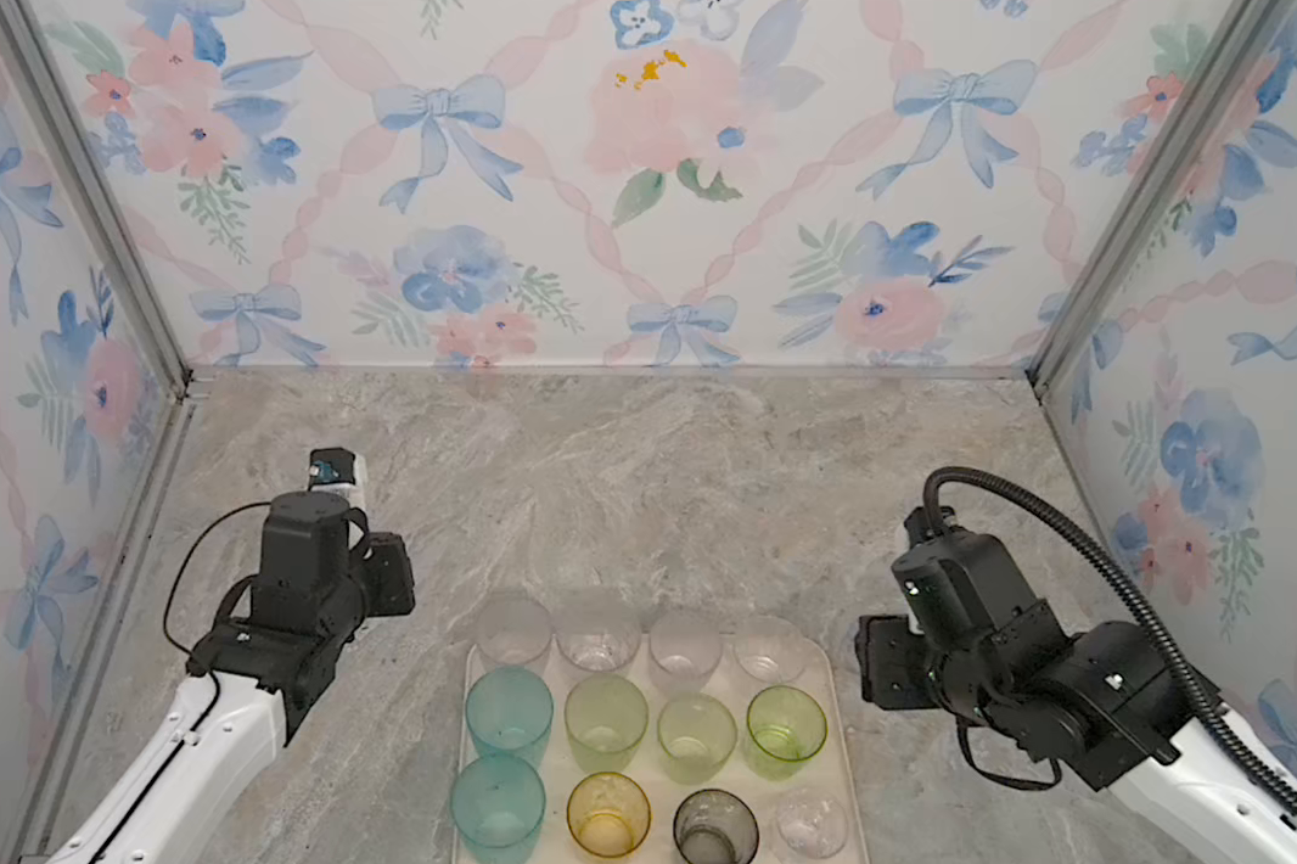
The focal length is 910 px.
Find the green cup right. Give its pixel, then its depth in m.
(786, 724), 0.903 m
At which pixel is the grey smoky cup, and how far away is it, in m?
(716, 836), 0.848 m
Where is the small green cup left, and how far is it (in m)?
(694, 739), 0.909 m
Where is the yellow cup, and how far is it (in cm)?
(608, 818), 85.4 cm
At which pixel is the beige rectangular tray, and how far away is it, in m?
(630, 789), 0.810 m
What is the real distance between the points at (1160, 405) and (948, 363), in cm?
28.7
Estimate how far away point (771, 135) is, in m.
1.026
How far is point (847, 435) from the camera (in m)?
1.185
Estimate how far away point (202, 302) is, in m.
1.198
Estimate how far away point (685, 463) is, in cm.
115.6
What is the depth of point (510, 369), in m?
1.292
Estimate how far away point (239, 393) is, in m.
1.228
